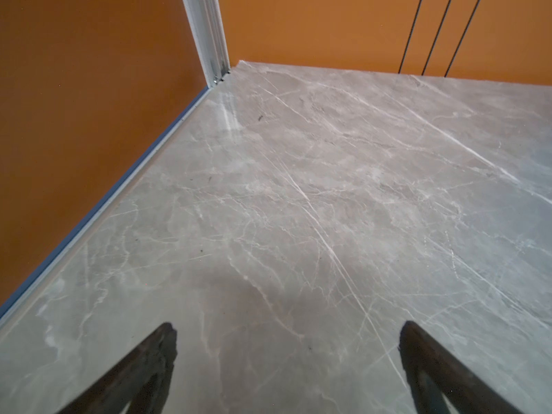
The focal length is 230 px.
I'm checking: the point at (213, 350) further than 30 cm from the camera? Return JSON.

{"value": false}

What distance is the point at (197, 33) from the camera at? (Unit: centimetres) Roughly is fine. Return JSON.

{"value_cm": 39}

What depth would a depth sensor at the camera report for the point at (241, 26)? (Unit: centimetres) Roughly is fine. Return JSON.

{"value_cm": 41}

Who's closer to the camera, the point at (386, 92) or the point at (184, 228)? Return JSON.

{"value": "point at (184, 228)"}

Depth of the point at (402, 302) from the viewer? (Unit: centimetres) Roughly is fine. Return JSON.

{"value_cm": 17}

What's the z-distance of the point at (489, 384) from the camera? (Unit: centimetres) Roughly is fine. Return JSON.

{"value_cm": 13}

